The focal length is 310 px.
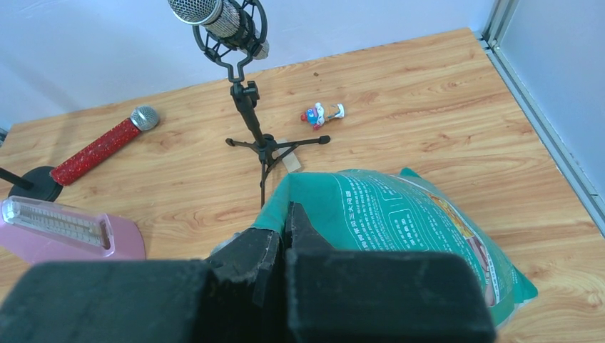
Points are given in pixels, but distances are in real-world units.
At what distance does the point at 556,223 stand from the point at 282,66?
0.569 metres

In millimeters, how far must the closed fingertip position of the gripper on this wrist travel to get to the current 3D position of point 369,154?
409

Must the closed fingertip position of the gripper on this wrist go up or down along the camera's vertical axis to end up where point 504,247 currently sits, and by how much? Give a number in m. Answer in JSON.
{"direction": "down", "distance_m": 0.090}

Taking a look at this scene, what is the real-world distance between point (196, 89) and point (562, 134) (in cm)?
72.8

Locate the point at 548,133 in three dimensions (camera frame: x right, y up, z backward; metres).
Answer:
(0.445, 0.065, -0.540)

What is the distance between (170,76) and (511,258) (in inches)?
28.37

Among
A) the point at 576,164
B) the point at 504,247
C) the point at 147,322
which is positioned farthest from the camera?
the point at 576,164

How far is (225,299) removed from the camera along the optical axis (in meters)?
0.048

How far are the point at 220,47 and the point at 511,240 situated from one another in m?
0.479

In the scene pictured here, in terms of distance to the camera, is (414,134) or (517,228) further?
(414,134)

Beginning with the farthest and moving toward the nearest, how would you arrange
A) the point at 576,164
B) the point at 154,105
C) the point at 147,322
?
the point at 154,105 > the point at 576,164 > the point at 147,322

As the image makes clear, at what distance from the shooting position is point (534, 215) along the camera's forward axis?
0.437m

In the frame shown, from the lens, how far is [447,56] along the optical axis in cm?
61.9

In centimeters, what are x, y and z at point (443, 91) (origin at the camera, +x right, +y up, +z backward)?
(27.3, 14.7, -57.7)

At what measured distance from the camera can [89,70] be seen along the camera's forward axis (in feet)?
2.130

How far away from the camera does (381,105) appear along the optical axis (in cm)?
58.6

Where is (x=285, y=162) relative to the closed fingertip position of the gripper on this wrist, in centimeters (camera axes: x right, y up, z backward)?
(-1.9, 3.1, -39.3)

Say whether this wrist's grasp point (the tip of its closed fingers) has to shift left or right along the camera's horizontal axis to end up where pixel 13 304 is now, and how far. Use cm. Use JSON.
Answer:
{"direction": "left", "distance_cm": 2.4}

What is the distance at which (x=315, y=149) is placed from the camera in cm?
56.1

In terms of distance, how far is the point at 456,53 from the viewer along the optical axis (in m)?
0.619

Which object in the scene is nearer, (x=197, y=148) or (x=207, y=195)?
(x=207, y=195)

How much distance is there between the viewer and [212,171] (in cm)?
57.7

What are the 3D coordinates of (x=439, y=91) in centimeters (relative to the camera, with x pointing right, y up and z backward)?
(26.6, 14.8, -57.8)

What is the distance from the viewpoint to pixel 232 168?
0.571 metres

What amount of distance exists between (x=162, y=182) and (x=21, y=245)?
0.236m

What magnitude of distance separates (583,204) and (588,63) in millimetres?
212
